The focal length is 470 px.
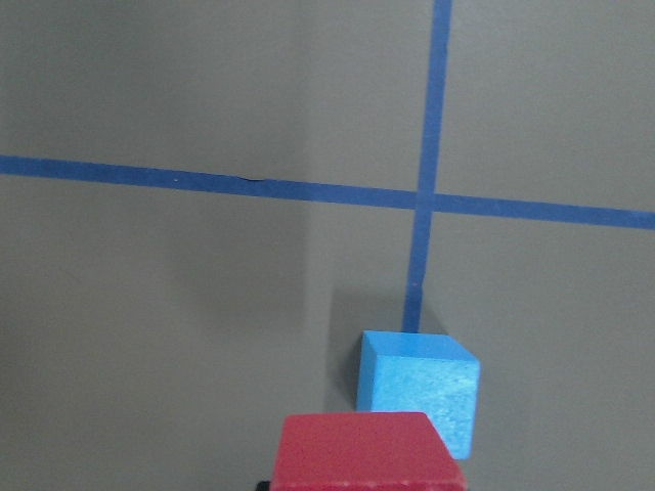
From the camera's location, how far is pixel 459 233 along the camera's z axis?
0.270 metres

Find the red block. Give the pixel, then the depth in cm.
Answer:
(363, 450), 13.7 cm

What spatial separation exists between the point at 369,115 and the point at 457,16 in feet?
0.235

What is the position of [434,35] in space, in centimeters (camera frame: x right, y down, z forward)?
(5.8, -11.6, 25.9)

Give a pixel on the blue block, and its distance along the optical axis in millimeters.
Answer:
[420,384], 223 millimeters

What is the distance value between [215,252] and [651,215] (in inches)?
9.91

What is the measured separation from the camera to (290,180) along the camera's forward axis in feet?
0.859

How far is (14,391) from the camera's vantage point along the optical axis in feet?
0.862

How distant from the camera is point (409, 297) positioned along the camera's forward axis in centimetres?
27.1

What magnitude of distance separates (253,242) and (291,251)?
0.021 m

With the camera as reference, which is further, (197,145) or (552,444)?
(552,444)

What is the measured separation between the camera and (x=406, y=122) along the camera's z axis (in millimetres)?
263

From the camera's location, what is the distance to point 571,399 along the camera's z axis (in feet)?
0.927

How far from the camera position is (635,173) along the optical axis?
27.3 cm

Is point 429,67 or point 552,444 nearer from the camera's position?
point 429,67

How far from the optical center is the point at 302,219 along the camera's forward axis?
0.264 metres

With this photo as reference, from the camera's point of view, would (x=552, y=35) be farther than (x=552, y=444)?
No

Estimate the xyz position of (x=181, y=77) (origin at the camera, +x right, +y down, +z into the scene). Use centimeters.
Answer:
(-7.8, -9.1, 25.4)

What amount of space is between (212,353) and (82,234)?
0.096 m
